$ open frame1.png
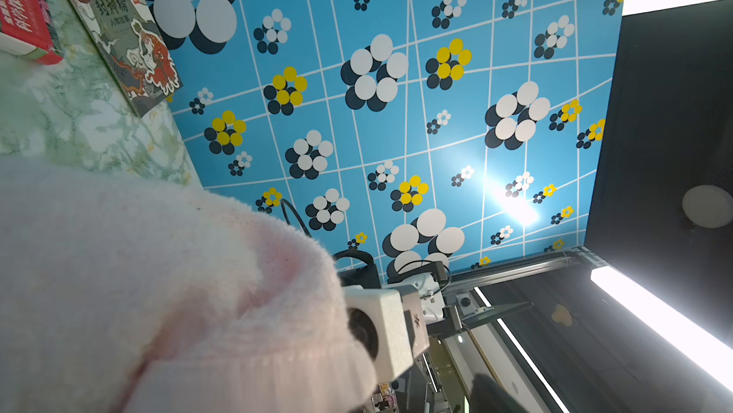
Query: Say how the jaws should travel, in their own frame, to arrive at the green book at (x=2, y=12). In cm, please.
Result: Left by 29.7 cm, up by 12.5 cm, forward by 26.1 cm.
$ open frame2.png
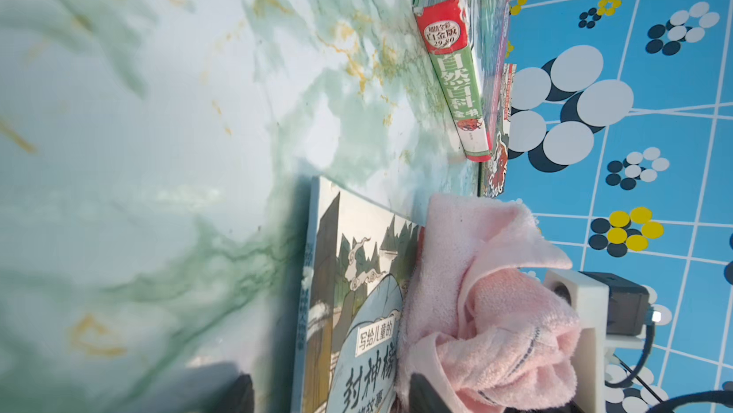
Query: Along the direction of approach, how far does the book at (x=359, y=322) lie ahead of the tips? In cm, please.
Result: About 5.0 cm.
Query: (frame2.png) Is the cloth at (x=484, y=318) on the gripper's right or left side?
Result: Right.
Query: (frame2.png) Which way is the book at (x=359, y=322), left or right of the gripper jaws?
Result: Right.
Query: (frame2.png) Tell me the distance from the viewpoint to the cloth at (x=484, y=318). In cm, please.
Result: About 18.0 cm.
